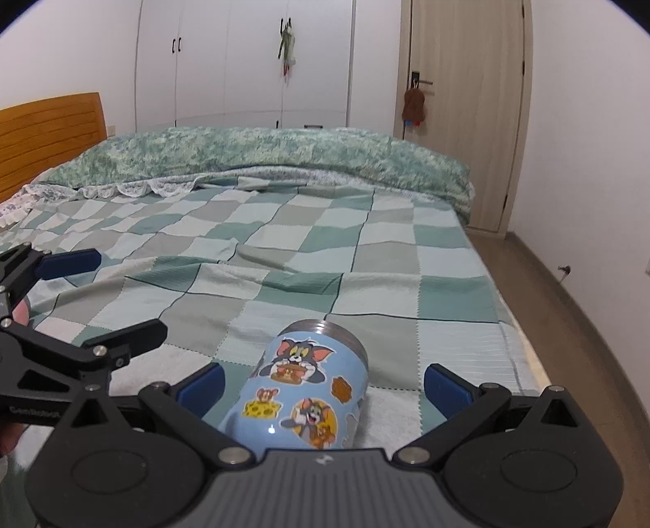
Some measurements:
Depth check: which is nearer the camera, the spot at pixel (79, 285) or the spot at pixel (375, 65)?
the spot at pixel (79, 285)
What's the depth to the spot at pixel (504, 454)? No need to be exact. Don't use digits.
five centimetres
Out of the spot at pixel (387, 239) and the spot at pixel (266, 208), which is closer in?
the spot at pixel (387, 239)
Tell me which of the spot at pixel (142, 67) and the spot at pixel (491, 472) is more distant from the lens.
the spot at pixel (142, 67)
